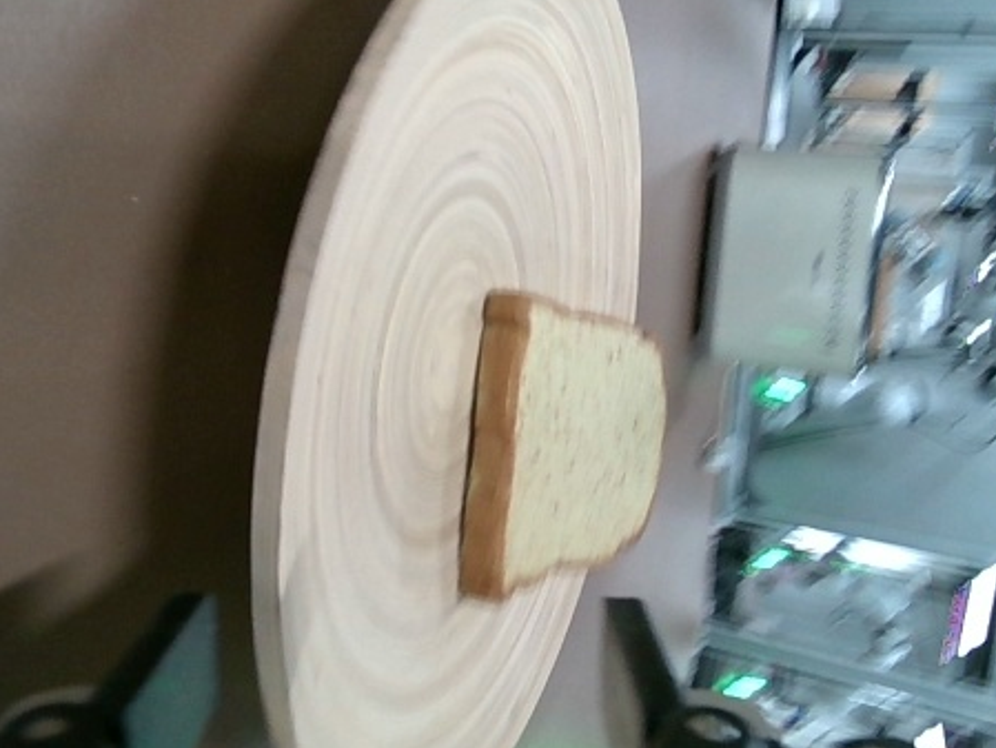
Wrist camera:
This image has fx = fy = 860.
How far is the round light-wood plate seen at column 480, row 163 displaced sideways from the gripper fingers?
right 1.6 cm
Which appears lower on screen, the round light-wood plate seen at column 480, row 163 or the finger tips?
the finger tips
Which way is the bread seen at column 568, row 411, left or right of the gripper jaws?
right
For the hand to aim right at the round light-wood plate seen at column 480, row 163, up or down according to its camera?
up
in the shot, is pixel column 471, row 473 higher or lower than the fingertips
higher
